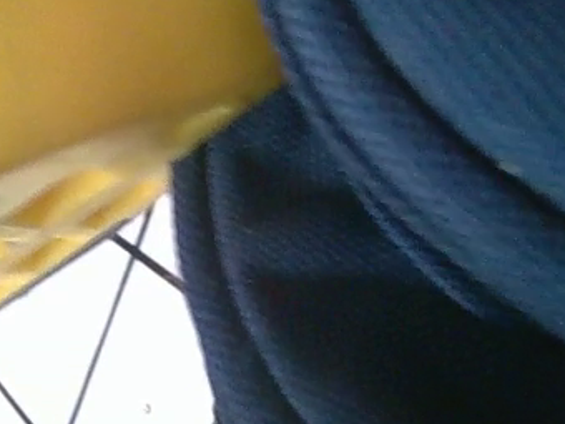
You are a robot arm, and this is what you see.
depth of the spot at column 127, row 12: 56 millimeters
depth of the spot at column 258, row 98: 69 millimeters
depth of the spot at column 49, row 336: 282 millimeters
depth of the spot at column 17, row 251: 66 millimeters
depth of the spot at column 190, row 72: 60 millimeters
